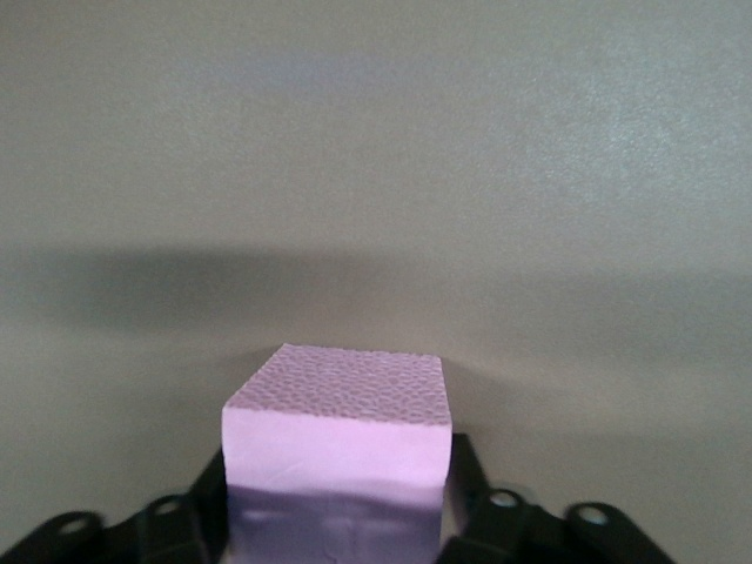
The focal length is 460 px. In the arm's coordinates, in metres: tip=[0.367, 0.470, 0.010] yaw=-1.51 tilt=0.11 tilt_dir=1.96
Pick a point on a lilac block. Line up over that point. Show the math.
Lilac block: at (342, 435)
Going straight down, the gripper lands at: (348, 449)
Gap right in the picture ≈ 0.007 m
Gap up in the picture ≈ 0.030 m
Picture right, in the arm's axes = (cos(yaw), sin(yaw)) = (cos(-1.51), sin(-1.51)) = (0.061, -0.998)
Picture up, in the arm's axes = (-sin(yaw), cos(yaw)) = (0.998, 0.061)
Move = gap right × picture right + gap up × picture up = 0.007 × (0.061, -0.998) + 0.030 × (0.998, 0.061) = (0.030, -0.005) m
Target = tip + move = (0.367, 0.470) + (0.030, -0.005) = (0.397, 0.465) m
Length of the move = √(0.030² + (-0.005)²) = 0.030 m
Lined up already (within 0.02 m)? 0.030 ≥ 0.02, so no
